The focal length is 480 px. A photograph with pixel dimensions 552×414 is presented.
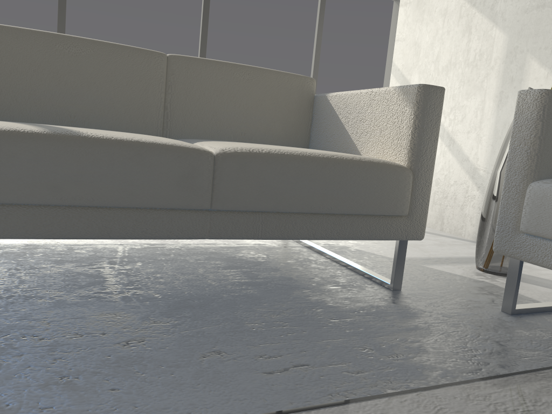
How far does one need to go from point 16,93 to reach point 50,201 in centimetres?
65

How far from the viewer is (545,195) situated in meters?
1.16

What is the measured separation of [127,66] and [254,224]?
75 centimetres

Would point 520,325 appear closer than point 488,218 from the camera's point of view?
Yes

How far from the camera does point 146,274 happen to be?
1.32 metres

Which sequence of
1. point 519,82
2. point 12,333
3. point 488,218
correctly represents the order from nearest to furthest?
point 12,333, point 488,218, point 519,82

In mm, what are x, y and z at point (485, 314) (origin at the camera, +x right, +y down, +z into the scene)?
(553, 282, 1258)

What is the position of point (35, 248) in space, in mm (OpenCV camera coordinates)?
(-735, 128, 1464)

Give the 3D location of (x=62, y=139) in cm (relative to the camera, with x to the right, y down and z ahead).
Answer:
(-42, -13, 94)

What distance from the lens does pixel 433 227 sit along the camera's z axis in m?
2.67

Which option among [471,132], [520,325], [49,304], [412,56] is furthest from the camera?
[412,56]

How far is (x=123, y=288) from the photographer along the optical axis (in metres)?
1.18

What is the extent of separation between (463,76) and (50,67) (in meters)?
1.99

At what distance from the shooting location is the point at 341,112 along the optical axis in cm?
166

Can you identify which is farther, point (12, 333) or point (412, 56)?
point (412, 56)

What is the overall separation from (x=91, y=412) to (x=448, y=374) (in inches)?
24.2

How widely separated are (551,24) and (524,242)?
4.39ft

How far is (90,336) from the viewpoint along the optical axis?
2.94 feet

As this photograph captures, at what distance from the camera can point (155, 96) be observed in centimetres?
158

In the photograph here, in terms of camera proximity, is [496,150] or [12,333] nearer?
[12,333]

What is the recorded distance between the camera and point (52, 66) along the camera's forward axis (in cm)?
144

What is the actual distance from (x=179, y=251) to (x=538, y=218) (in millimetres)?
1067

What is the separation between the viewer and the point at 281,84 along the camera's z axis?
5.76 feet
